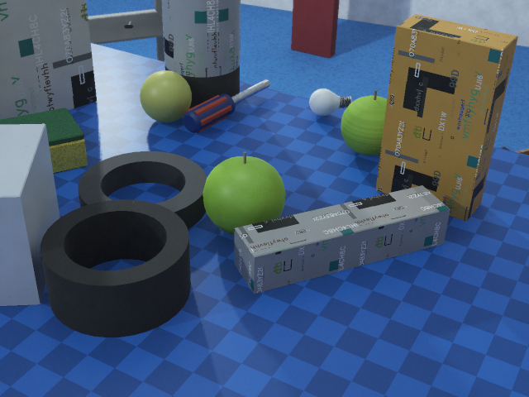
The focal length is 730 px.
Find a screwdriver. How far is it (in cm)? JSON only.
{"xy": [217, 108], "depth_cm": 79.8}
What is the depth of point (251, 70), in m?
2.948
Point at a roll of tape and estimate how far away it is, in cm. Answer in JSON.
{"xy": [121, 290], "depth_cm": 50.3}
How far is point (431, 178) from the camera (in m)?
0.661
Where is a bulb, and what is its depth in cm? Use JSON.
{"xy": [327, 102], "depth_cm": 81.5}
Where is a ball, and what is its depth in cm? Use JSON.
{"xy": [165, 96], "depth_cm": 77.4}
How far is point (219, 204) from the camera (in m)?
0.599
